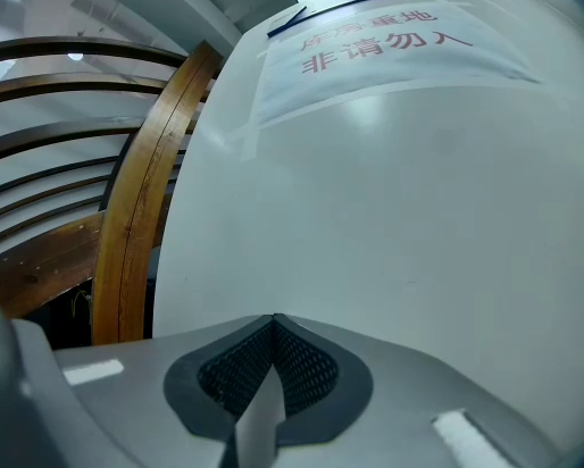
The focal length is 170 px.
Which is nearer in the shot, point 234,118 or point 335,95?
point 335,95

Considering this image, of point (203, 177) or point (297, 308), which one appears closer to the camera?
point (297, 308)

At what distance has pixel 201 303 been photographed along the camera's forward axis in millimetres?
138

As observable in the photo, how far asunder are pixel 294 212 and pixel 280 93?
14.9cm

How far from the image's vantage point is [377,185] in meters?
0.09

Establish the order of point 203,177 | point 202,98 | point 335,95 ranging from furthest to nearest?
point 202,98 > point 203,177 > point 335,95

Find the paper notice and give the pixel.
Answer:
(389,51)

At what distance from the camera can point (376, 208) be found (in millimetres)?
92

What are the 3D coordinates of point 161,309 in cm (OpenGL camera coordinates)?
(-16.3, -9.7, -17.1)

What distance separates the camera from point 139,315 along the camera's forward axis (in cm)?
36.0

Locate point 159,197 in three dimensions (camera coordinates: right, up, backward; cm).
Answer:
(-41.5, 11.9, -44.5)

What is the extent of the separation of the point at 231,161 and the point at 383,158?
0.14 meters

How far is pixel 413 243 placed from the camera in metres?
0.08

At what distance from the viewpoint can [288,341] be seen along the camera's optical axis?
0.293 ft

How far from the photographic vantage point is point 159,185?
1.459 feet

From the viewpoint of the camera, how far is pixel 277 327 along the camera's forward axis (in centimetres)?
9.7

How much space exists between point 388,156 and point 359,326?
99mm

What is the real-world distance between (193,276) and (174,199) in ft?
0.45
